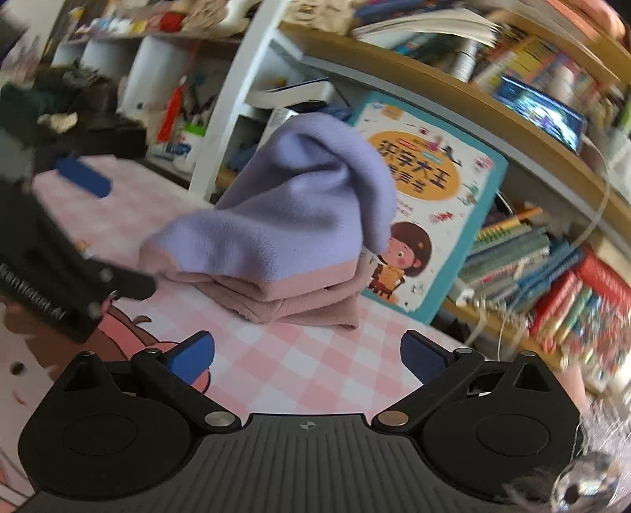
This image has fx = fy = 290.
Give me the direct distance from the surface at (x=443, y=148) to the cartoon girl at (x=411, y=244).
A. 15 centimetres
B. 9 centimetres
A. 15 centimetres
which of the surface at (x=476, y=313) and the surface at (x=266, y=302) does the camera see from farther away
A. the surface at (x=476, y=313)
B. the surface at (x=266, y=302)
A. the surface at (x=476, y=313)
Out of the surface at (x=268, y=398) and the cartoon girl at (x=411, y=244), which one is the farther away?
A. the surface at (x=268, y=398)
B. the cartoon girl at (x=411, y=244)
B. the cartoon girl at (x=411, y=244)
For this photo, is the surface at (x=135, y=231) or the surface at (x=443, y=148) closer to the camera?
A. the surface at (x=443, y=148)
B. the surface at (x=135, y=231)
B. the surface at (x=135, y=231)
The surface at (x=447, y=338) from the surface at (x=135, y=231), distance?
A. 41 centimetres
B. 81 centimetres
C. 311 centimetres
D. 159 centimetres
A. 41 centimetres
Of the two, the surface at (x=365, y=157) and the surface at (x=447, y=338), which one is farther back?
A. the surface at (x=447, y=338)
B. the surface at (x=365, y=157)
A. the surface at (x=447, y=338)
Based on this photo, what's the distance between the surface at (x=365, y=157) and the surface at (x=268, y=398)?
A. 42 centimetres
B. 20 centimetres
B. 20 centimetres
